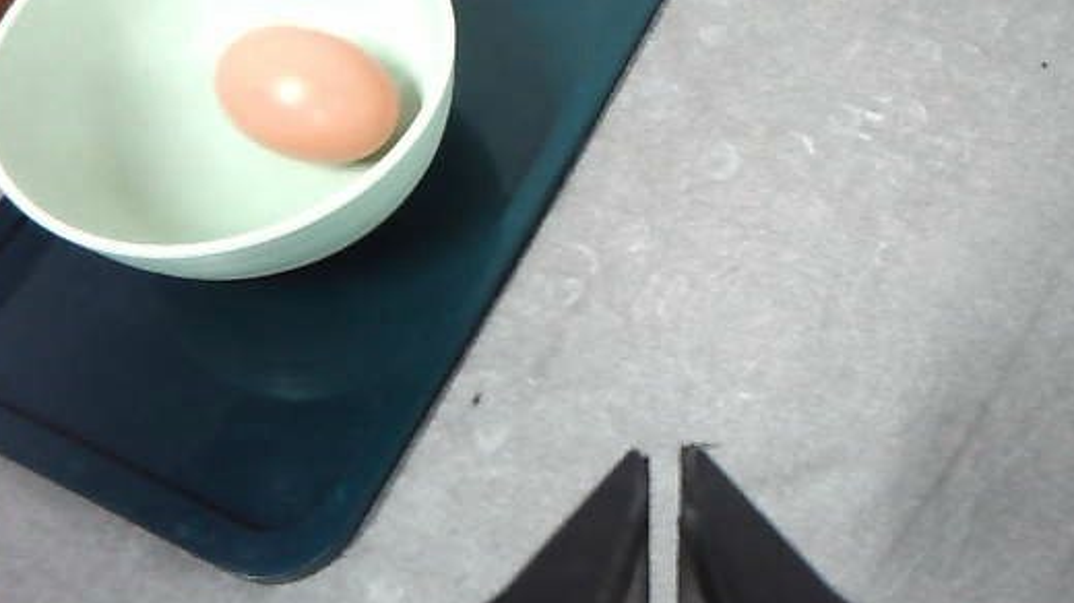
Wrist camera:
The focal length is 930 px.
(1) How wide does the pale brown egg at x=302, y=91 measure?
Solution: Approximately 5.7 centimetres.
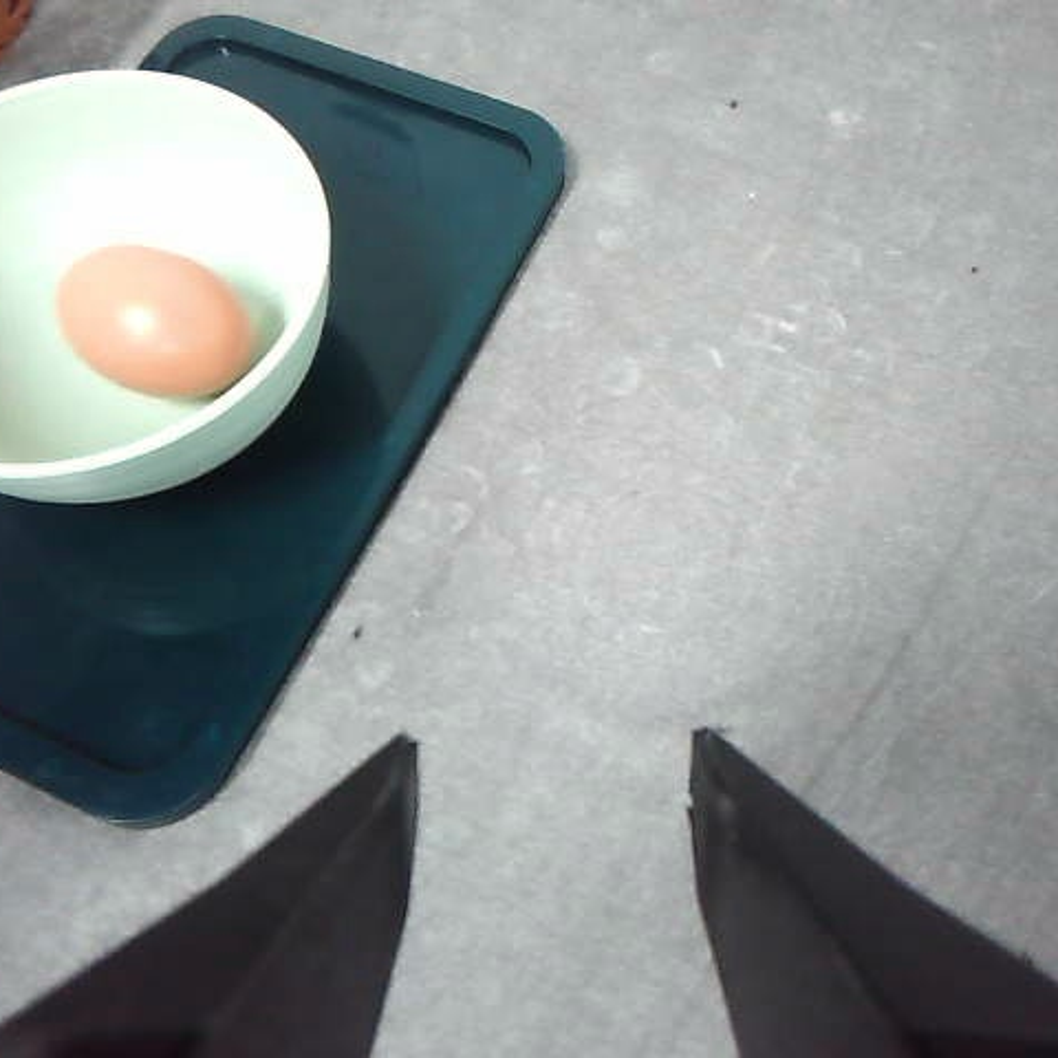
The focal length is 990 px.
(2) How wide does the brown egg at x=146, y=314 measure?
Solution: Approximately 5.5 centimetres.
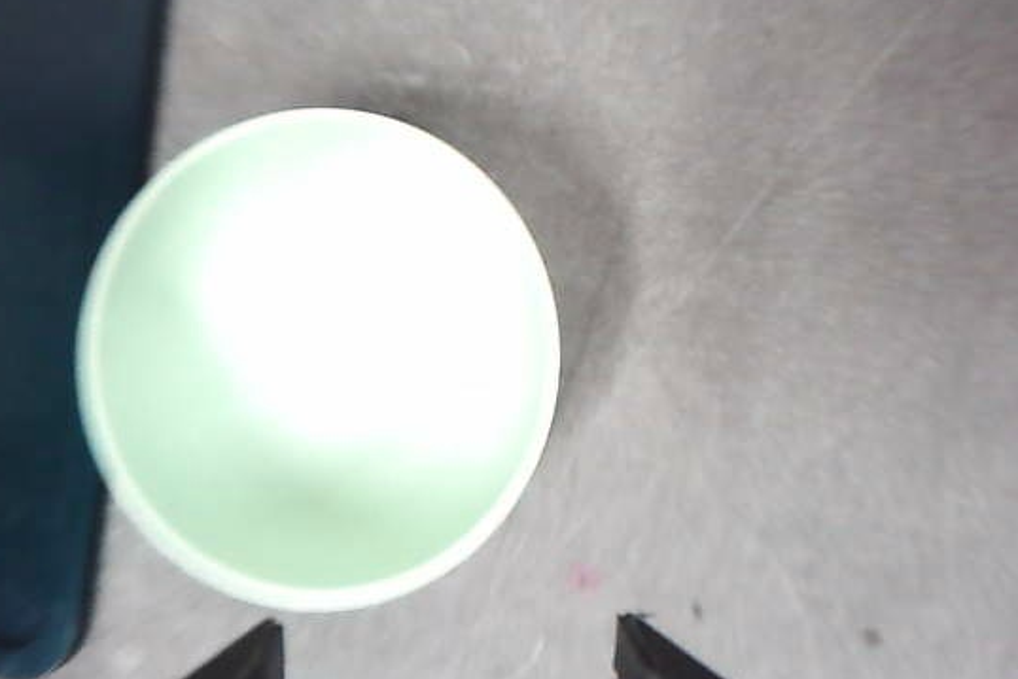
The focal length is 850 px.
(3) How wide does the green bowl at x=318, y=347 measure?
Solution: Approximately 13.7 centimetres.
